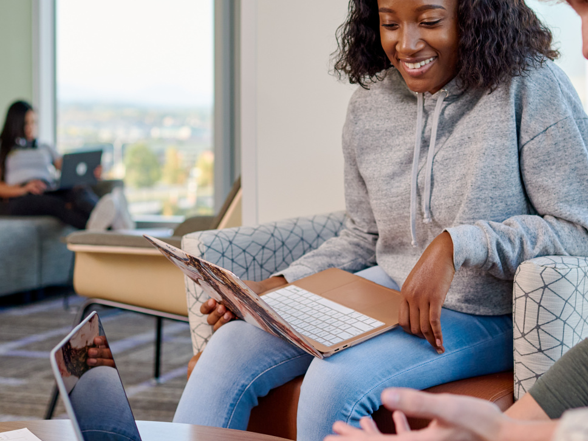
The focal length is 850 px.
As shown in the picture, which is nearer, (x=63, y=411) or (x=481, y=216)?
(x=481, y=216)

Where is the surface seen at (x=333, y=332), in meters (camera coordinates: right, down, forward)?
(0.07, 0.18, 1.39)

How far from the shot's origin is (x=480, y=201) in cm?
150

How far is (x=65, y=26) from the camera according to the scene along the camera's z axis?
5.99 metres

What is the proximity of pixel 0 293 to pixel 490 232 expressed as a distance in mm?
3802

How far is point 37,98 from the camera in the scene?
601 cm

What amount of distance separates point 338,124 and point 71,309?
2.69 metres

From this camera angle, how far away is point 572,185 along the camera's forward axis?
4.77 feet

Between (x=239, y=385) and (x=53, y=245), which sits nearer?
(x=239, y=385)

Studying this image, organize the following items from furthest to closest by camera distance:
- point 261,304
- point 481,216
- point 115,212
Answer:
1. point 115,212
2. point 481,216
3. point 261,304

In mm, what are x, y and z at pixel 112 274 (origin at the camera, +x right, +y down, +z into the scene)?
(-536, 157, 2593)

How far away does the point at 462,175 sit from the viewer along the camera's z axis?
5.08ft

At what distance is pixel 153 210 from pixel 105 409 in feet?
16.3

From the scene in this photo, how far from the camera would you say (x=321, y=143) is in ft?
8.46

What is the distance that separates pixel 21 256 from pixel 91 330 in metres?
3.97

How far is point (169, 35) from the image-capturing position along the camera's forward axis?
18.5 feet

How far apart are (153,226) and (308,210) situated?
3.40 meters

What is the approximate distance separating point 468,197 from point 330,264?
0.37m

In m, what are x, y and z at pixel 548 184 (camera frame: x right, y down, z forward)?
(0.45, -0.06, 1.47)

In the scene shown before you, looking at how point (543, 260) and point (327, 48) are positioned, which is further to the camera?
point (327, 48)

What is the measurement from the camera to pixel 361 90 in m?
1.81

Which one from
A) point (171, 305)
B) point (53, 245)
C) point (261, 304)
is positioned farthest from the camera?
point (53, 245)

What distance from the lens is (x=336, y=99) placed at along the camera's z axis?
2552 millimetres
